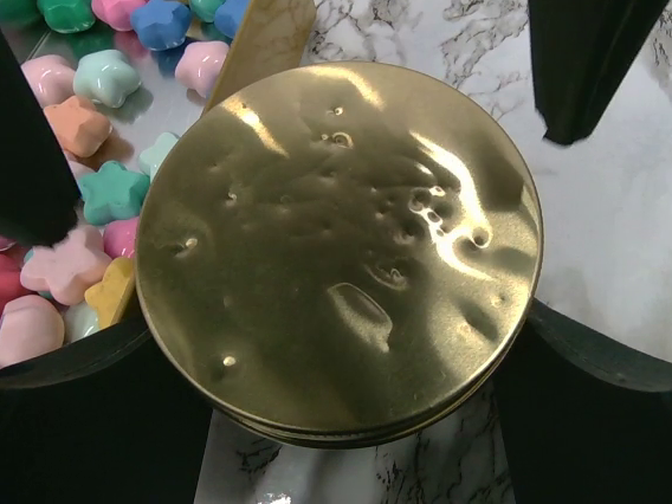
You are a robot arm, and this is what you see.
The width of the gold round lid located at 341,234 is 3.1 inches.
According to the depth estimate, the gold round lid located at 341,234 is 3.5 inches from the camera.
